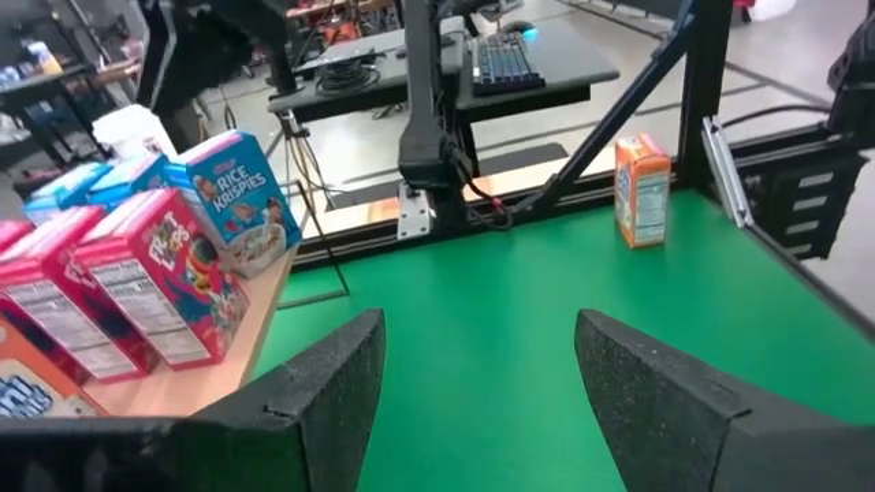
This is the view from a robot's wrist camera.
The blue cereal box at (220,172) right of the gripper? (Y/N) N
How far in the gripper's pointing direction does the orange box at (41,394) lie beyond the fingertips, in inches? The orange box at (41,394) is 4.4 in ahead.
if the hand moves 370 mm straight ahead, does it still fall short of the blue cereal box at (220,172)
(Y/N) N
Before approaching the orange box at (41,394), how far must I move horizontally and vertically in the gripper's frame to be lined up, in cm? Move the gripper 24.1 cm left and 10.9 cm down.
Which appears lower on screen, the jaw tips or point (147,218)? In the picture, the jaw tips appear lower than point (147,218).
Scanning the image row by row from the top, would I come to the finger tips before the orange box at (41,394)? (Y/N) Y.
